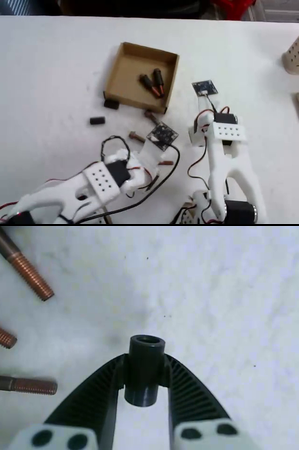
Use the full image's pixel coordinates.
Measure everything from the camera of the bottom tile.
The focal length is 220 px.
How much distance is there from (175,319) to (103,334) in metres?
0.051

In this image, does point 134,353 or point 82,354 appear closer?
point 134,353

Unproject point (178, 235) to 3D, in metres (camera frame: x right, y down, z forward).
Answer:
(0.018, -0.064, 0.134)

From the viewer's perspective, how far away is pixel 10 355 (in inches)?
6.09

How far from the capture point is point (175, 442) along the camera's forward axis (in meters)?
0.073

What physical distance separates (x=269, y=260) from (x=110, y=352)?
12.3cm

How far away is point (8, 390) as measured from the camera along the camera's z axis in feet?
0.510

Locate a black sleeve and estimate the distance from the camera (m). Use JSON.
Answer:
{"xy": [145, 379], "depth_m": 0.122}

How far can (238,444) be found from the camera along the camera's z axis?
7.1 centimetres

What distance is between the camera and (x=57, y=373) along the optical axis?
0.159 meters

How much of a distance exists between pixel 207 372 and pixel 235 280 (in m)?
0.068

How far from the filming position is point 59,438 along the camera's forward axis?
0.072 m

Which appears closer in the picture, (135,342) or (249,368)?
(135,342)

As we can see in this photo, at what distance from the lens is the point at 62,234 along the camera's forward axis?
0.434 ft

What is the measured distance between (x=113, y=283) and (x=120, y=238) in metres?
0.028

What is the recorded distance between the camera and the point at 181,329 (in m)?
0.151

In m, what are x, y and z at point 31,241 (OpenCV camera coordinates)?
(-0.072, -0.059, 0.133)
